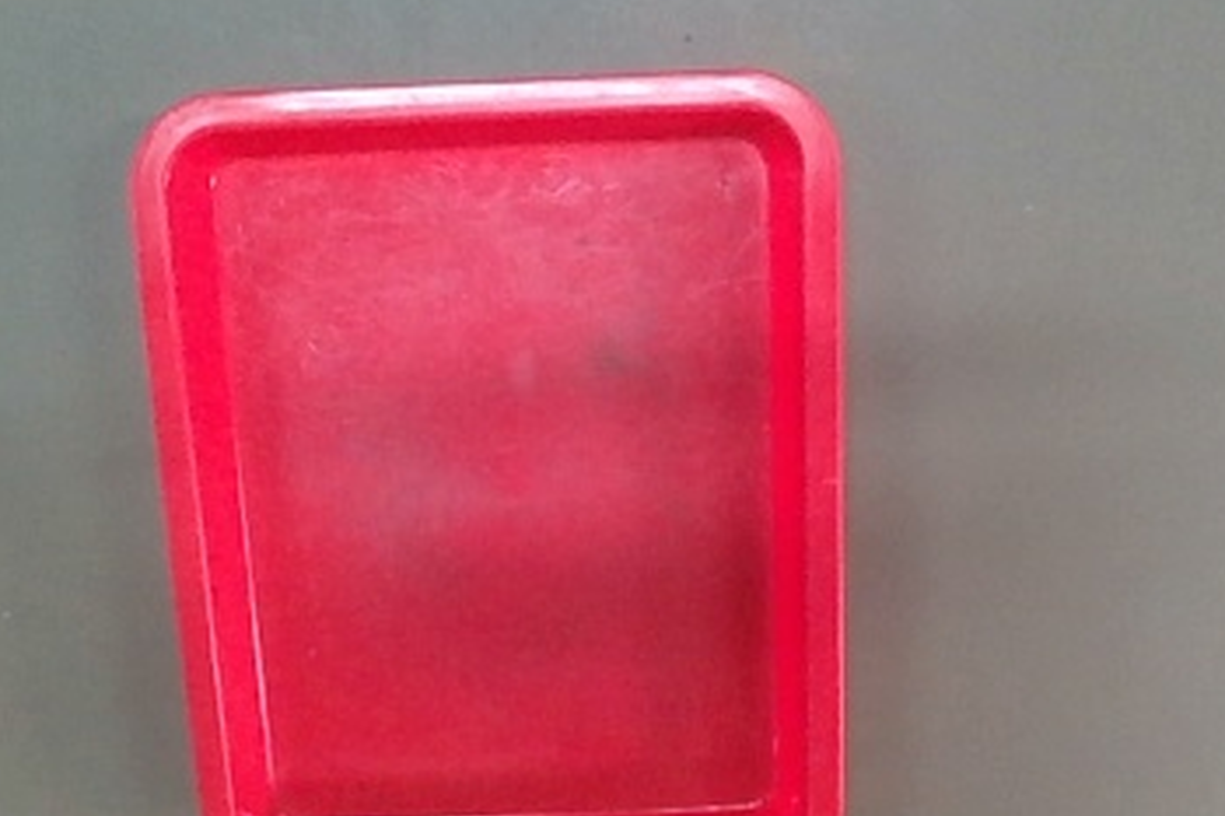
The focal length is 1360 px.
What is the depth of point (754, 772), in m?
0.582
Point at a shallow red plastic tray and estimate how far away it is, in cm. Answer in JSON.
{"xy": [498, 344], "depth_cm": 54.3}
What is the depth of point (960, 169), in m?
0.530
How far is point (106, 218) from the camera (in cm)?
53.1
